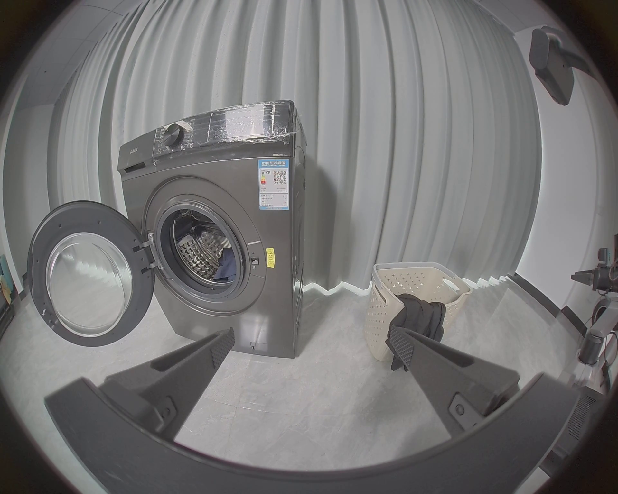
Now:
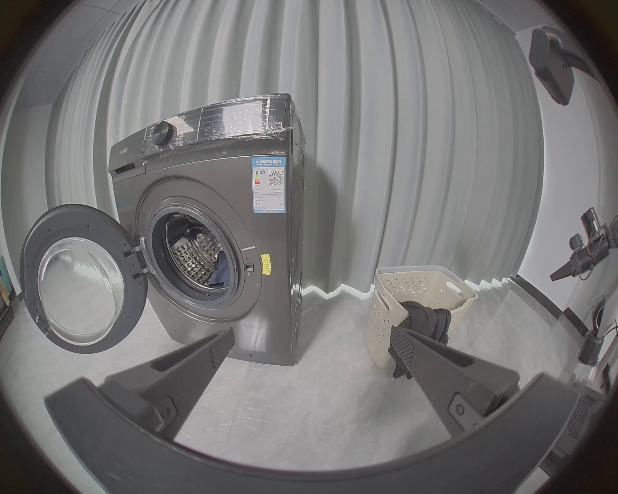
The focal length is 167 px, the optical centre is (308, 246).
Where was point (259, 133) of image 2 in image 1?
[265, 137]
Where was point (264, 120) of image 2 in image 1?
[270, 125]
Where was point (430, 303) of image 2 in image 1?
[427, 297]
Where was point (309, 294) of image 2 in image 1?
[310, 290]
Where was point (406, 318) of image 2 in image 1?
[402, 310]
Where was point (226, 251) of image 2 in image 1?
[233, 245]
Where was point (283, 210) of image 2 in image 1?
[287, 208]
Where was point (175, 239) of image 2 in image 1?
[180, 236]
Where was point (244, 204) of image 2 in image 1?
[251, 201]
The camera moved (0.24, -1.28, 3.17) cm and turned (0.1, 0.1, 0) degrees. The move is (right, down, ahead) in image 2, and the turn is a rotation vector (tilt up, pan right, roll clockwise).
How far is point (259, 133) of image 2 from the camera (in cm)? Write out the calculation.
Match in image 1: (265, 137)
Lens distortion: too large to triangulate
Depth ~ 26.0 cm
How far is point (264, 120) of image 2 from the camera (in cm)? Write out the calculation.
Match in image 1: (270, 125)
Lens distortion: too large to triangulate
Depth ~ 25.3 cm
